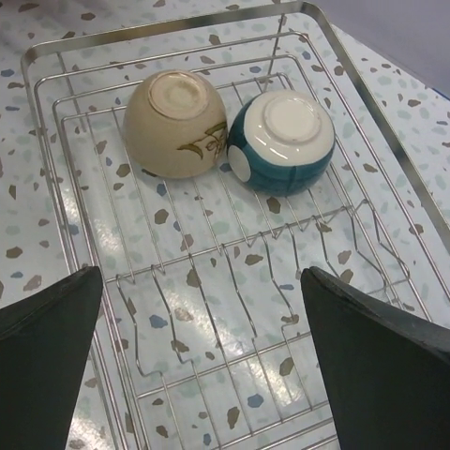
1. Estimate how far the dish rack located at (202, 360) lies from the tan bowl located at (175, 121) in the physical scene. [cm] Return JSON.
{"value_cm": 23.2}
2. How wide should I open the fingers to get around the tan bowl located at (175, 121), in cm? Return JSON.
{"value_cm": 10.4}
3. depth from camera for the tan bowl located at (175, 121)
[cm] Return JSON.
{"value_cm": 34.7}
